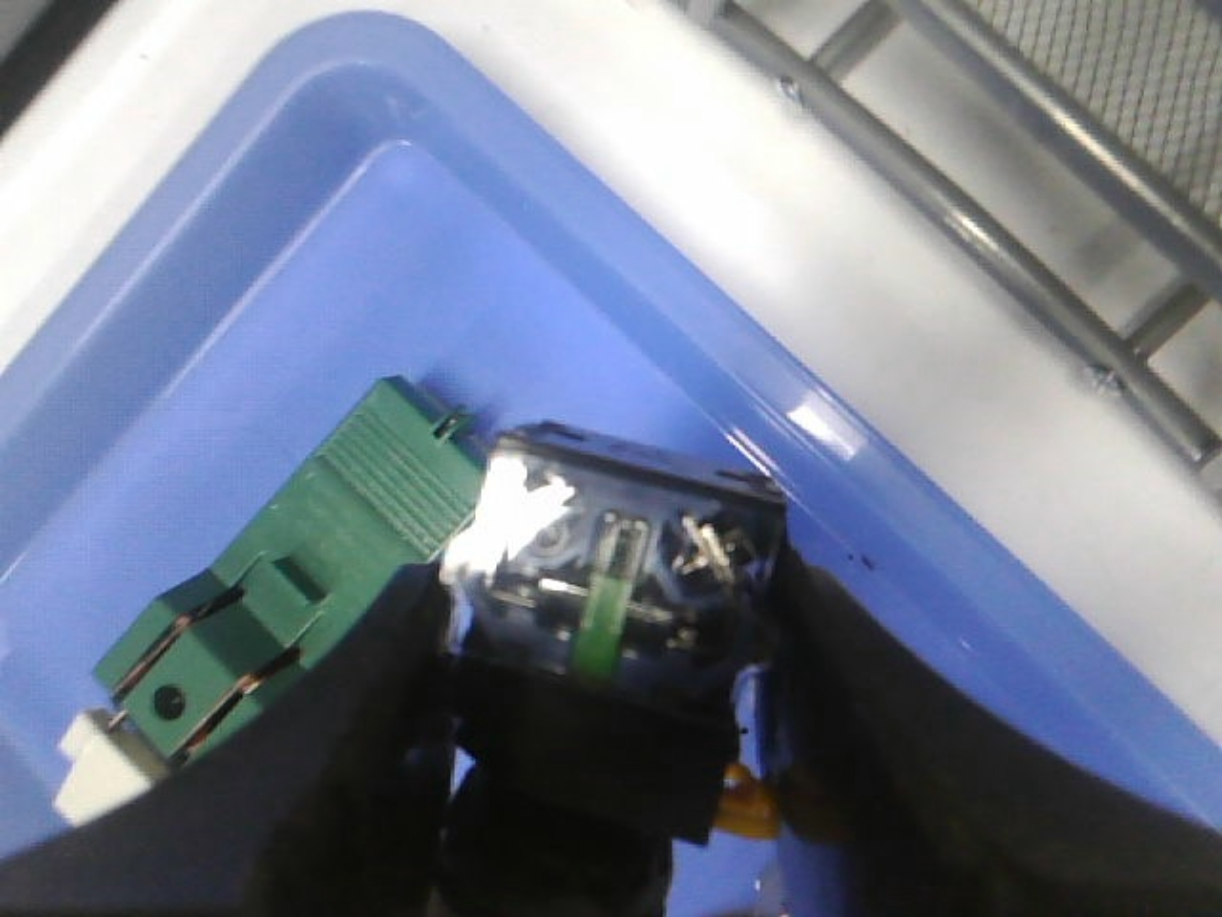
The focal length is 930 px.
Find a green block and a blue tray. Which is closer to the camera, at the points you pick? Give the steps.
Green block: at (379, 497), depth ≈ 23.4 cm
Blue tray: at (371, 220), depth ≈ 26.9 cm
Comparison: 23.4 < 26.9
Answer: green block
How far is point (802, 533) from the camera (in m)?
0.25
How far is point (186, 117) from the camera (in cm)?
28.1
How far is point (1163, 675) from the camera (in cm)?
23.3
